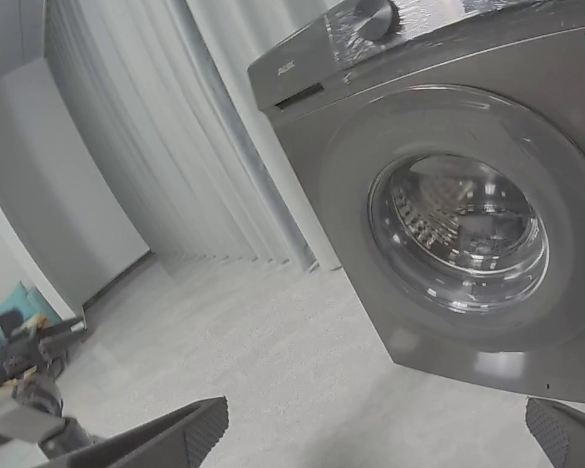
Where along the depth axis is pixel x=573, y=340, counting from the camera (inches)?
15.0 in
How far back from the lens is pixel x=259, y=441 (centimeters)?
86.1 cm
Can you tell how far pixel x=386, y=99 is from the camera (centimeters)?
37.5 cm
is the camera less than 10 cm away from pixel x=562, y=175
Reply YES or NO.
NO
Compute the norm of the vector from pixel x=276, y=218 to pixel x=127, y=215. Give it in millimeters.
2824 mm
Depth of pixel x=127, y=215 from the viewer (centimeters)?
360.8 cm
